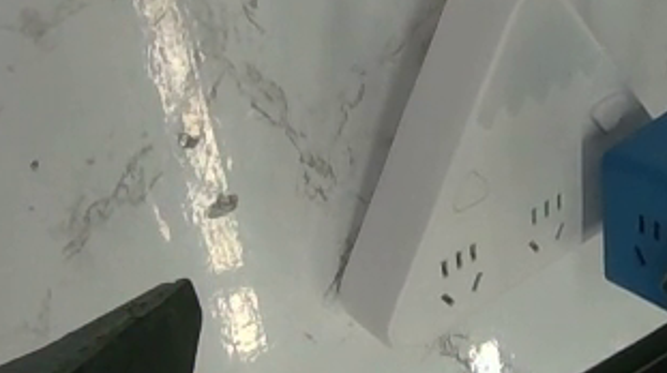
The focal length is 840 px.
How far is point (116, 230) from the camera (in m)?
0.25
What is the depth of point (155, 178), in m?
0.26
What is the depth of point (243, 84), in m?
0.27
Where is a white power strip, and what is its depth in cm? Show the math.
Location: (520, 101)
Edges: (436, 336), (568, 3)
Size in the image = sqrt((568 - 436)^2 + (336 - 3)^2) = 358 px
True size ≈ 12.4 cm
Depth = focal length * true size / size in the image = 840 * 12.4 / 358 = 29.1 cm
